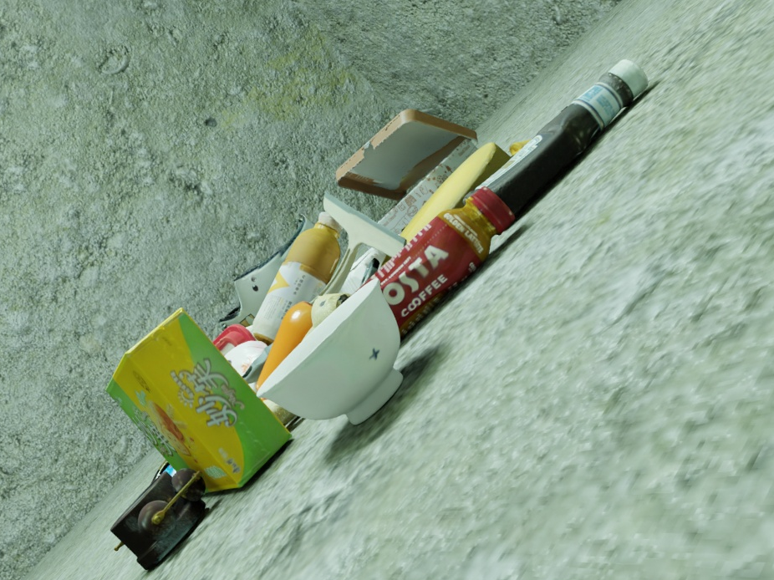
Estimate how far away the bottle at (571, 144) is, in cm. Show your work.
Opposite edges: (500, 199), (640, 67)
True span ≈ 18.1 cm
Span in the image = √((640 - 500)² + (199 - 67)²) = 192 px
Focal length ≈ 770 px
Distance from the camera = focal length · true span / span in the image = 770 · 18.1 / 192 = 72.6 cm
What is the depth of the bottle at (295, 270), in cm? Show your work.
Opposite edges: (333, 218), (267, 343)
True span ≈ 18.3 cm
Span in the image = √((333 - 267)² + (343 - 218)²) = 141 px
Distance from the camera = focal length · true span / span in the image = 770 · 18.3 / 141 = 99.9 cm
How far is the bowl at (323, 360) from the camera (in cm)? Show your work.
Opposite edges: (379, 282), (263, 398)
True span ≈ 11.5 cm
Span in the image = √((379 - 263)² + (398 - 282)²) = 164 px
Distance from the camera = focal length · true span / span in the image = 770 · 11.5 / 164 = 54.0 cm
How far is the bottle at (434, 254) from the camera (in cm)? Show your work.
Opposite edges: (389, 307), (504, 201)
True span ≈ 13.5 cm
Span in the image = √((504 - 389)² + (307 - 201)²) = 156 px
Distance from the camera = focal length · true span / span in the image = 770 · 13.5 / 156 = 66.6 cm
